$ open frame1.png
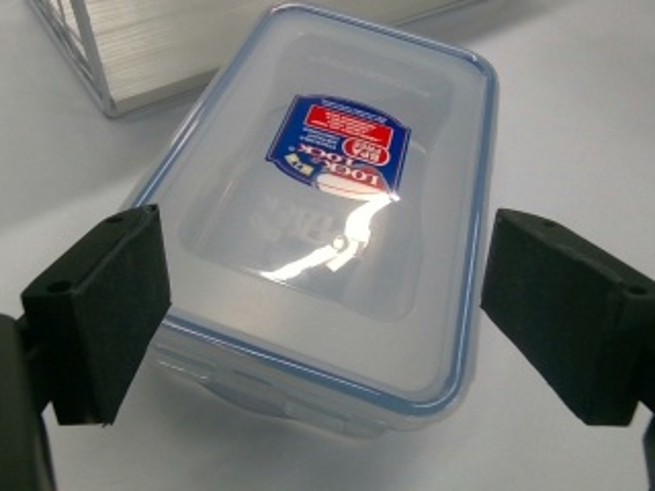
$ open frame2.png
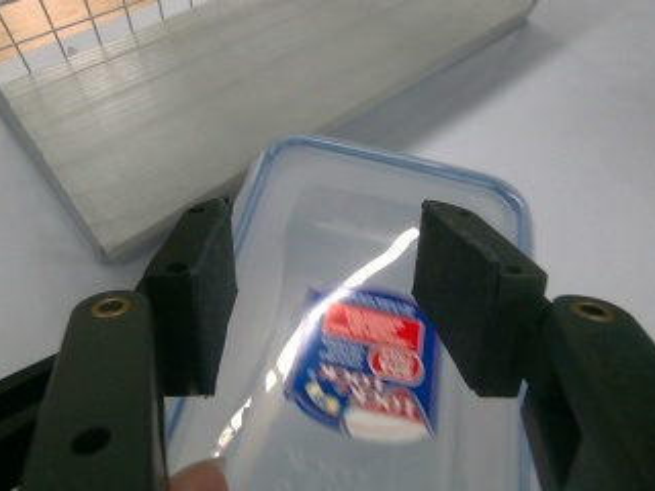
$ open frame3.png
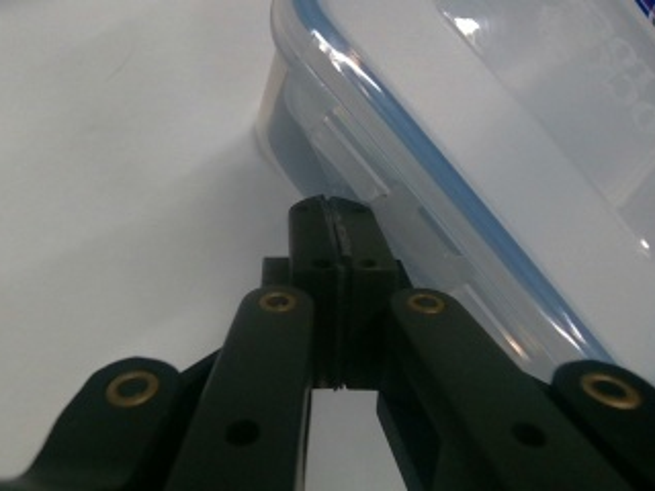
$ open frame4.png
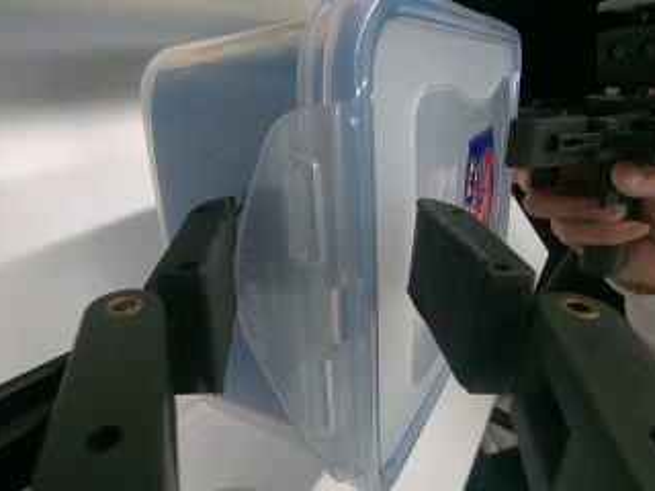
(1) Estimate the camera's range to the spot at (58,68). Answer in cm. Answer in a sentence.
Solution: It's 17.4 centimetres away.
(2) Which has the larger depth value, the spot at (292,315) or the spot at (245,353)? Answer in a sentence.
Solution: The spot at (245,353) is deeper.
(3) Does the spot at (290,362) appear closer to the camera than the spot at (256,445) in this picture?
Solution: yes
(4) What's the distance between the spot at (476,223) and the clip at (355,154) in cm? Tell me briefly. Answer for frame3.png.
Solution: Around 3.1 centimetres.
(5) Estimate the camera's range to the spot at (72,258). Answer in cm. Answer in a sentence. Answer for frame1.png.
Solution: The spot at (72,258) sits about 7.5 centimetres away.
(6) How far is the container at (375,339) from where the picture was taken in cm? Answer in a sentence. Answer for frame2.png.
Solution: It's about 15.9 centimetres away.
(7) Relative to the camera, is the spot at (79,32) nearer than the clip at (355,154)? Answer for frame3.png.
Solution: no
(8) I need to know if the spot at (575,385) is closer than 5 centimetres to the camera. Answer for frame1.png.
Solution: no
